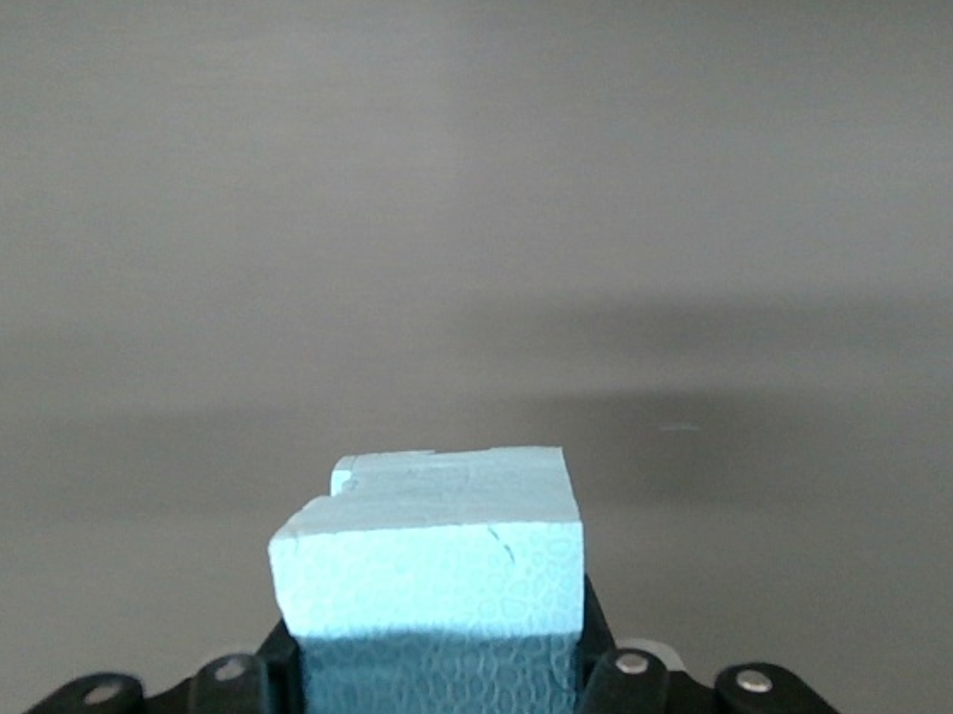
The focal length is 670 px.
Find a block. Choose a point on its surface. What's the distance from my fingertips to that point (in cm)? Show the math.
Where the fingertips would meet: at (451, 634), depth ~ 16.4 cm
Block: at (428, 580), depth ~ 12.7 cm
Ahead = object depth - fingertip depth = 12.7 - 16.4 = -3.7 cm
Right of the fingertips ~ -0.2 cm
Down from the fingertips ~ -2.4 cm
Distance = sqrt(ahead**2 + right**2 + down**2) = sqrt((-3.7)**2 + (-0.2)**2 + (-2.4)**2) = 4.4 cm
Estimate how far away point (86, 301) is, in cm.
37.3
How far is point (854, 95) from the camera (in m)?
0.331
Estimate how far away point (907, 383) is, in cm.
36.8
